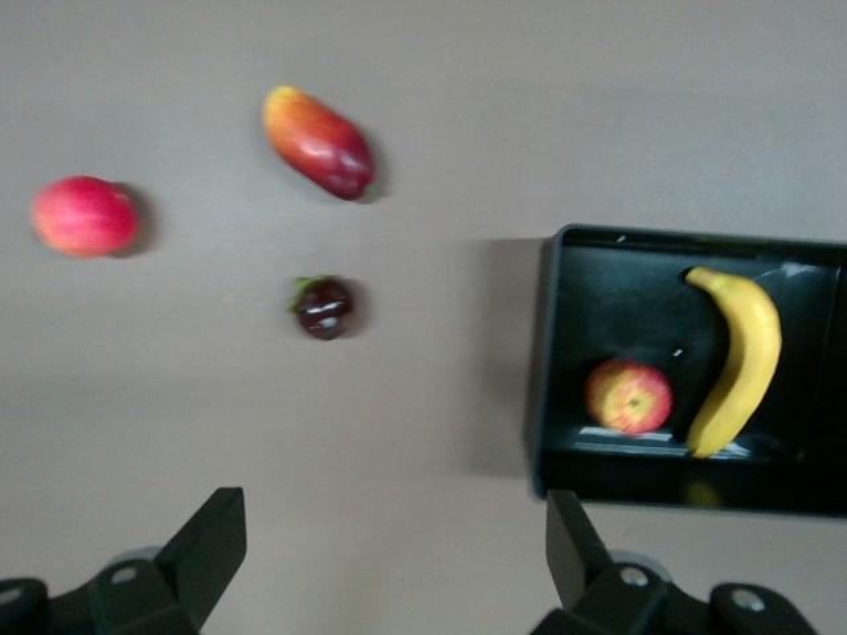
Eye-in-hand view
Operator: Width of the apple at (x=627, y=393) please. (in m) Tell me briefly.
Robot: About 0.079 m across.
